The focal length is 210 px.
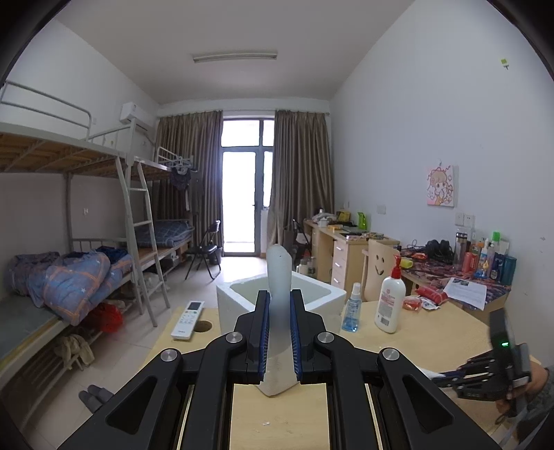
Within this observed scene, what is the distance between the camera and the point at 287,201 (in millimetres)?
3608

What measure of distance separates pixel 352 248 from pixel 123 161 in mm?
2127

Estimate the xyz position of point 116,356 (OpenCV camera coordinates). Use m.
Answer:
(-1.160, 0.830, 1.021)

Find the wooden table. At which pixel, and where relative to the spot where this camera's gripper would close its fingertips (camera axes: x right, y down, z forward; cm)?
(432,332), offset (41.7, 21.3, 29.4)

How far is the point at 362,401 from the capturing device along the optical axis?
4.7 centimetres

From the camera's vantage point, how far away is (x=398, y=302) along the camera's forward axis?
439 mm

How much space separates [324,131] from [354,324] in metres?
3.78

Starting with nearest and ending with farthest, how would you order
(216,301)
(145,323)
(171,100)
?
(145,323), (216,301), (171,100)

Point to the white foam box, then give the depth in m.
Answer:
[337,297], 0.343 m

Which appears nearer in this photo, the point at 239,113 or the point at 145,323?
the point at 145,323

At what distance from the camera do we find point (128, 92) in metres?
2.06

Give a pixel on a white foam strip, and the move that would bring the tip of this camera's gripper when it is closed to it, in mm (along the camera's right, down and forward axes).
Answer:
(278,273), offset (0, -16, -7)

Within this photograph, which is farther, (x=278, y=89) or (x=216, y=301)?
(x=278, y=89)

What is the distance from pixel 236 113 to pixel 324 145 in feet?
5.66

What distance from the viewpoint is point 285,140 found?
3.46 meters

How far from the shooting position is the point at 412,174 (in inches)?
60.17

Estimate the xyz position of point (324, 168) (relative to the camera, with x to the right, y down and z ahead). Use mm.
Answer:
(806, -1287, 3568)

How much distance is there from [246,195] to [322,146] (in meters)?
1.63

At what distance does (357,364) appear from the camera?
6.2 centimetres

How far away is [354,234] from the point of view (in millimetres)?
2057
